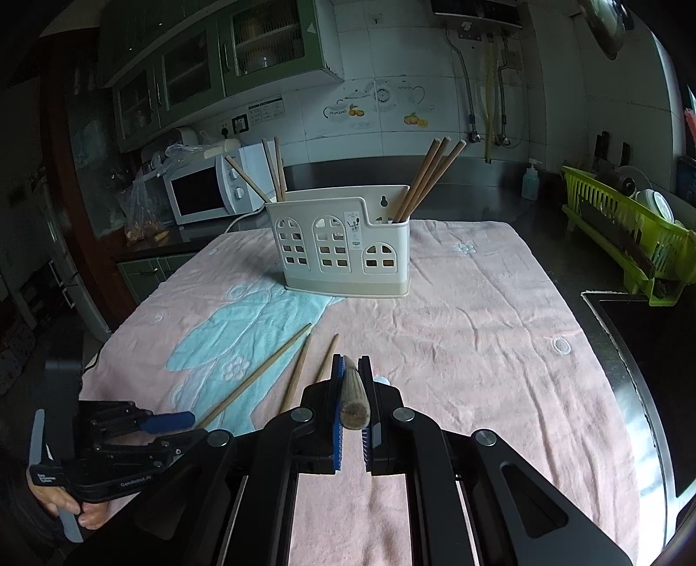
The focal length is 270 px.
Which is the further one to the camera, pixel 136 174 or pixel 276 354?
pixel 136 174

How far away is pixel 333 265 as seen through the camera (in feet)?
1.20

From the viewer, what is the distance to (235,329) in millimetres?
353

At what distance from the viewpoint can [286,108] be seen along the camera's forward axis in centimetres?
94.0

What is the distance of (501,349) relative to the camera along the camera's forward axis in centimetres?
26.3

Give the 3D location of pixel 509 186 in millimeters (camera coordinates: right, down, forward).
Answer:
(699, -476, 933)

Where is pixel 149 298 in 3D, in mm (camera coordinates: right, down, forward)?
(-427, 3, 467)

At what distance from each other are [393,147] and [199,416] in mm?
1113

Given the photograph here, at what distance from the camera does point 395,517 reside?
14.8cm

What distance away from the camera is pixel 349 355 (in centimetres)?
29.4

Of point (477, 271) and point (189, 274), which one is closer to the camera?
point (477, 271)

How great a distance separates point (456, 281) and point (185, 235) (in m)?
0.94

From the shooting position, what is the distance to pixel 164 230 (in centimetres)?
94.6

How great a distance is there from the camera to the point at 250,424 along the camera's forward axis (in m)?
0.23

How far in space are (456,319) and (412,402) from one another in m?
0.13

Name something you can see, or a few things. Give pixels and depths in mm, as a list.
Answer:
- holder (344, 252): 348 mm

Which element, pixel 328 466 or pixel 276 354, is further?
pixel 276 354

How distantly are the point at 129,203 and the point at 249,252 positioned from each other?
982mm
